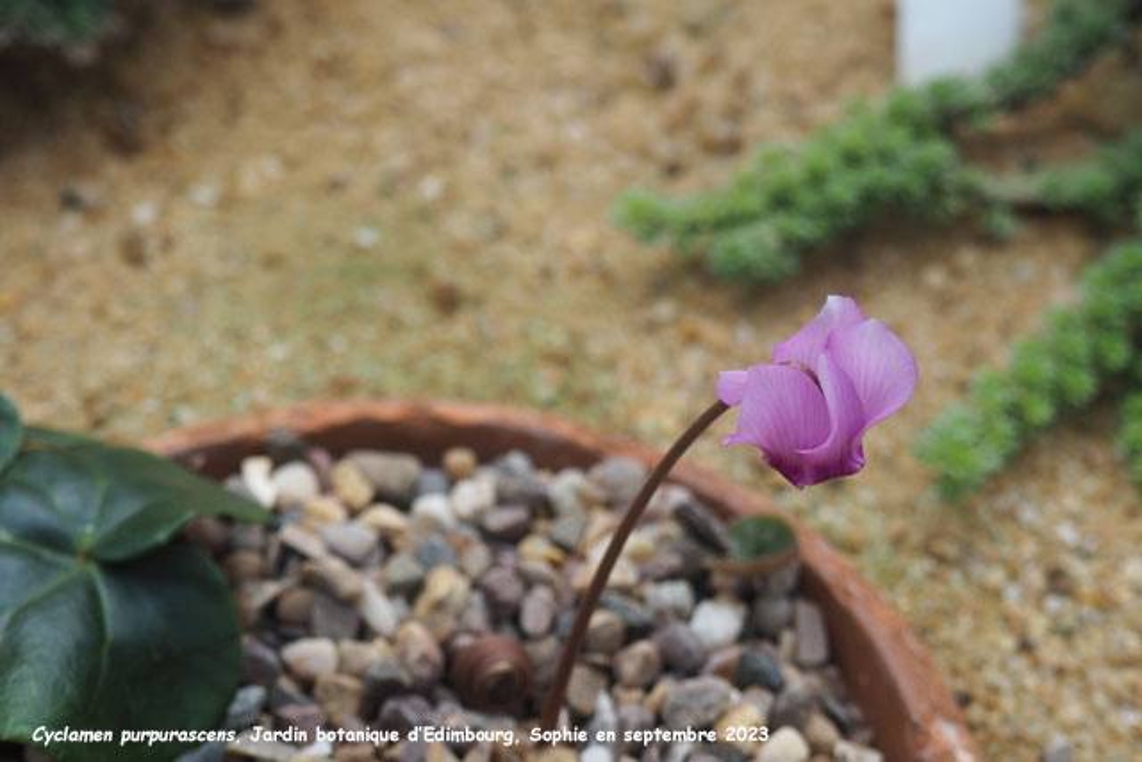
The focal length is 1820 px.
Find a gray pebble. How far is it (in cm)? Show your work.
Pixel: (696, 702)
Endpoints: (662, 718), (732, 687)
Size in pixels = √((732 - 662)² + (718 - 687)²) = 77 px
Actual size ≈ 1.3 cm
Depth = focal length · actual size / size in pixels = 1820 · 1.3 / 77 = 30.7 cm
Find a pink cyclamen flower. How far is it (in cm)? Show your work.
Pixel: (821, 393)
Endpoints: (757, 447), (894, 334)
Size in pixels = √((894 - 757)² + (447 - 334)²) = 178 px
Actual size ≈ 2.4 cm
Depth = focal length · actual size / size in pixels = 1820 · 2.4 / 178 = 24.5 cm
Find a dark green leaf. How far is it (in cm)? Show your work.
Pixel: (761, 538)
Endpoints: (727, 539), (796, 536)
Size in pixels = √((796 - 727)² + (539 - 536)²) = 69 px
Actual size ≈ 1.3 cm
Depth = focal length · actual size / size in pixels = 1820 · 1.3 / 69 = 34.3 cm
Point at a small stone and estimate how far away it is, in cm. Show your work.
Pixel: (388, 473)
Endpoints: (348, 454), (414, 489)
Size in pixels = √((414 - 348)² + (489 - 454)²) = 75 px
Actual size ≈ 1.5 cm
Depth = focal length · actual size / size in pixels = 1820 · 1.5 / 75 = 36.4 cm
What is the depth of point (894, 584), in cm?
37.9
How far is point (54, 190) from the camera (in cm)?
47.3
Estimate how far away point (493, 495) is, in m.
0.351
